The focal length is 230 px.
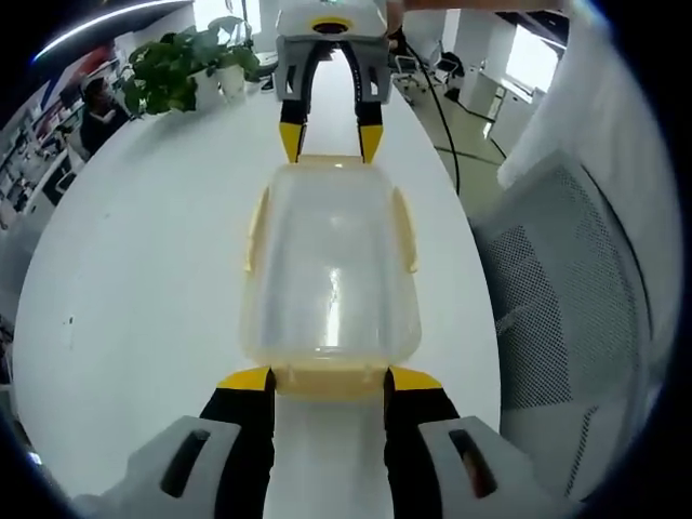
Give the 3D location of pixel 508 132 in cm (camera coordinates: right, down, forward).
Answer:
(187.6, -146.0, 172.5)

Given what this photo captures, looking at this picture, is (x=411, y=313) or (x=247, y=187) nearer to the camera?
(x=411, y=313)

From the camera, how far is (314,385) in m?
0.110

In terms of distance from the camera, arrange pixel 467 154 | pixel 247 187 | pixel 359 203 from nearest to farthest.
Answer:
pixel 359 203 → pixel 247 187 → pixel 467 154

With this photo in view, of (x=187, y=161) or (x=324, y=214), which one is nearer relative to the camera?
(x=324, y=214)

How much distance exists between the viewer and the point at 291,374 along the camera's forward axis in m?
0.109

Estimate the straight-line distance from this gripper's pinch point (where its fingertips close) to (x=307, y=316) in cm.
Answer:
6.6

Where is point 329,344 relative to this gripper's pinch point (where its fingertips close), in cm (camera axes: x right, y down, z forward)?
(-0.7, 1.4, 5.0)

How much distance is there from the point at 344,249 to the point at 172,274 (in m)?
0.207

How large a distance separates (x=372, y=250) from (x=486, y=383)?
179 millimetres

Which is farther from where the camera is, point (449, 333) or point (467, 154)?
point (467, 154)

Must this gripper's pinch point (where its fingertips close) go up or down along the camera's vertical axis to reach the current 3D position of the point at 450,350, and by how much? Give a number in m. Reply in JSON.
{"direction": "down", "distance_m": 0.034}

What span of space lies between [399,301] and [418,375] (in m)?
0.106

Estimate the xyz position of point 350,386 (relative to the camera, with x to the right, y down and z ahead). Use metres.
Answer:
(0.005, 0.067, 0.111)

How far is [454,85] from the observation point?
237.3 cm

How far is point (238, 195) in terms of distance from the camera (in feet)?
0.921

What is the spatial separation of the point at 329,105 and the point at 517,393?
0.611 m

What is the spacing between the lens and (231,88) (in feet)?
1.371

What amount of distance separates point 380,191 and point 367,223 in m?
0.043

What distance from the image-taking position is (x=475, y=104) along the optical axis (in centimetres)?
227.9

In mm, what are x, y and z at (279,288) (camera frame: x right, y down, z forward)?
(-54, 22, 196)

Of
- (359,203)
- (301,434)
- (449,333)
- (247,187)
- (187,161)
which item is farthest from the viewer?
(187,161)

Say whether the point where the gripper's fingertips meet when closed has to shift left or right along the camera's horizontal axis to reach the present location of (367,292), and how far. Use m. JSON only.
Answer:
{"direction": "right", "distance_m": 0.025}

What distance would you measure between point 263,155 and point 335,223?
210 mm

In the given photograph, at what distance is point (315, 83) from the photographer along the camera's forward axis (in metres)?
0.520

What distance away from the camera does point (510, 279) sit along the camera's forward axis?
22.5 centimetres

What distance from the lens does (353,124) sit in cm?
37.9
